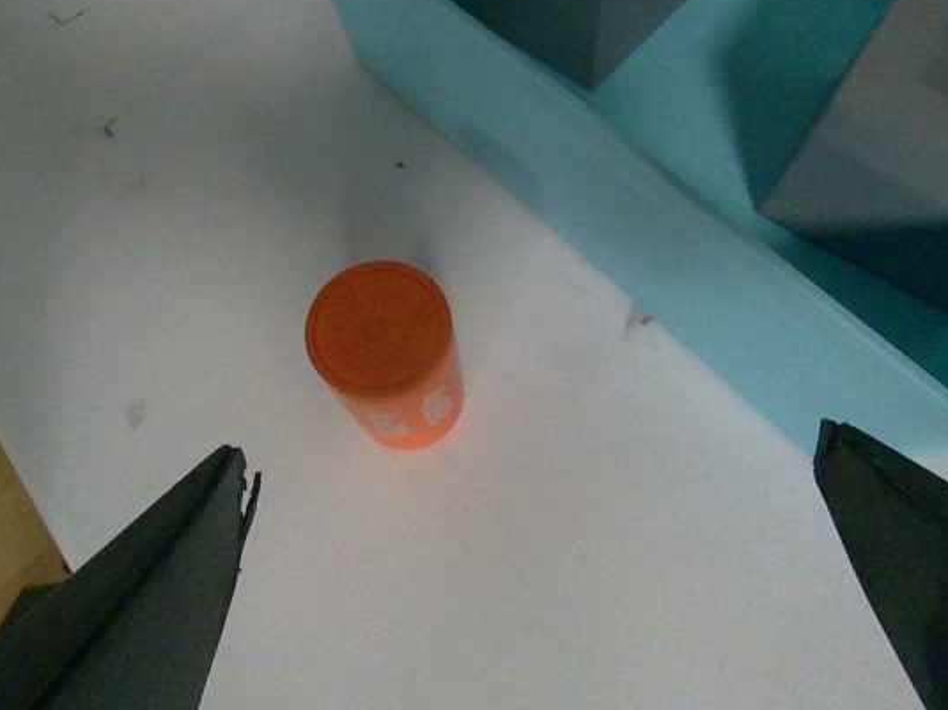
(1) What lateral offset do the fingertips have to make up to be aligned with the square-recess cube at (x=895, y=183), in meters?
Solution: The lateral shift required before the jaws line up with the square-recess cube at (x=895, y=183) is 0.149 meters to the right.
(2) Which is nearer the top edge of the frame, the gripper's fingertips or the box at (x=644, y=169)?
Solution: The box at (x=644, y=169) is closer to the top edge than the gripper's fingertips.
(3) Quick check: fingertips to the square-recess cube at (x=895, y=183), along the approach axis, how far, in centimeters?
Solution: Moving straight along its axis, the tool tip reaches the level of the square-recess cube at (x=895, y=183) after 15.6 centimeters.
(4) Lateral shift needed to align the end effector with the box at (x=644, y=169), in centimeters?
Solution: The lateral shift required before the jaws line up with the box at (x=644, y=169) is 4.9 centimeters to the right.
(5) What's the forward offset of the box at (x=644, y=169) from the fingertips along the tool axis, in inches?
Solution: Along the gripper's pointing direction, the box at (x=644, y=169) lies ahead of the fingertips by 4.7 inches.
